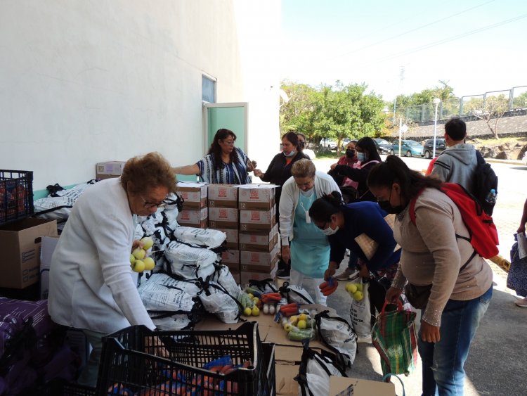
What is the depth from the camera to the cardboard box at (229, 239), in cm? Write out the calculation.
Edges: (216, 229), (238, 229)
Real span across the view: about 25.6 cm
Span in pixels = 238 - 216 = 22 px
Focal length: about 370 px
Distance = focal length * real span / span in pixels = 370 * 25.6 / 22 = 430.5 cm
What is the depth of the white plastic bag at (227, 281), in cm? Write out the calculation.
Edges: (215, 271), (241, 290)
Real span across the view: about 29.7 cm
Span in pixels = sqrt((241 - 215)^2 + (290 - 271)^2) = 32 px
Distance = focal length * real span / span in pixels = 370 * 29.7 / 32 = 343.4 cm
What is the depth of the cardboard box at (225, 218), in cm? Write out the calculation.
Edges: (208, 218), (238, 218)
Real span across the view: about 36.6 cm
Span in pixels = 238 - 208 = 30 px
Distance = focal length * real span / span in pixels = 370 * 36.6 / 30 = 451.4 cm
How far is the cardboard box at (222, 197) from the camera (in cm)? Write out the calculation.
Edges: (207, 196), (237, 196)
Real span across the view: about 35.8 cm
Span in pixels = 237 - 207 = 30 px
Distance = focal length * real span / span in pixels = 370 * 35.8 / 30 = 441.5 cm
